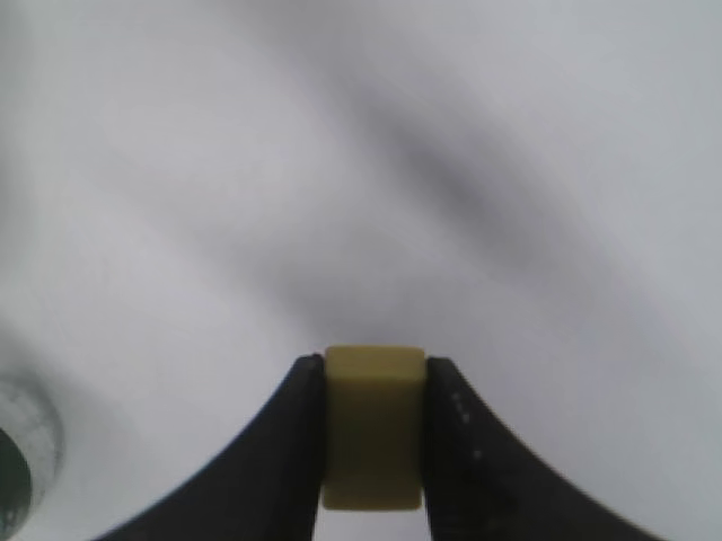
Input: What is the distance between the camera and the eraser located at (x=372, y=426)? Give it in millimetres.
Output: Around 109 mm.
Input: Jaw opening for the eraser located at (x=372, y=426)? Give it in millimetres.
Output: roughly 18 mm
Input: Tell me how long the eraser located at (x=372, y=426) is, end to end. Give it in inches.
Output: I'd say 1.4 in.
